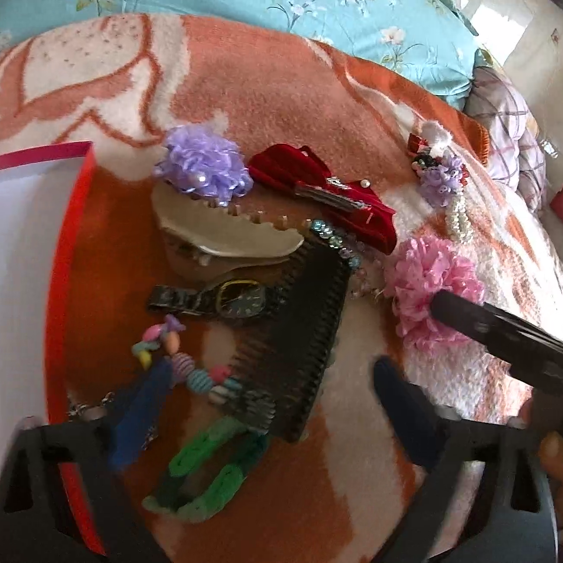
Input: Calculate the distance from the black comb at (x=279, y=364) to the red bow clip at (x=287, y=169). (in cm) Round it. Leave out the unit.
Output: 14
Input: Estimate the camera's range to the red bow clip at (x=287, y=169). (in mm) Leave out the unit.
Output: 193
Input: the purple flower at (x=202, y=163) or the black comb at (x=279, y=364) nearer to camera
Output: black comb
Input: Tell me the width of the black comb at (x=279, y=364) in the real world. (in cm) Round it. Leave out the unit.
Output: 4
